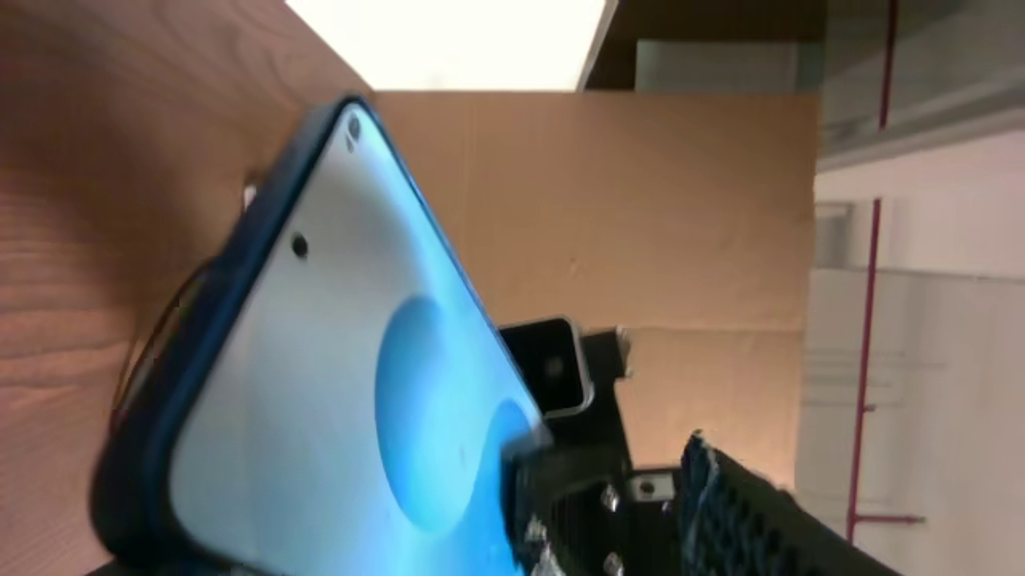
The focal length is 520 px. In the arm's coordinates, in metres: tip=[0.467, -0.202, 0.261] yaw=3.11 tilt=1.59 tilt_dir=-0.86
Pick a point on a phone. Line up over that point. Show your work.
Phone: at (332, 415)
Going straight down, the gripper lands at: (434, 474)
Error right in the image ≈ -0.009 m
Error up in the image ≈ -0.029 m (measured in the arm's xy plane; from this camera angle, the point appears above the landing spot)
Image right, in the arm's axes = (cos(yaw), sin(yaw)) = (cos(3.11), sin(3.11)) = (-1.000, 0.032)
Image up, in the arm's axes = (-sin(yaw), cos(yaw)) = (-0.032, -1.000)
Move = error right · image right + error up · image up = -0.009 · (-1.000, 0.032) + (-0.029) · (-0.032, -1.000) = (0.010, 0.029) m
Goal = tip + move = (0.467, -0.202) + (0.010, 0.029) = (0.477, -0.173) m
Length of the move = √(0.010² + 0.029²) = 0.031 m
Lined up to begin with (within 0.02 m)? 0.031 ≥ 0.02, so no
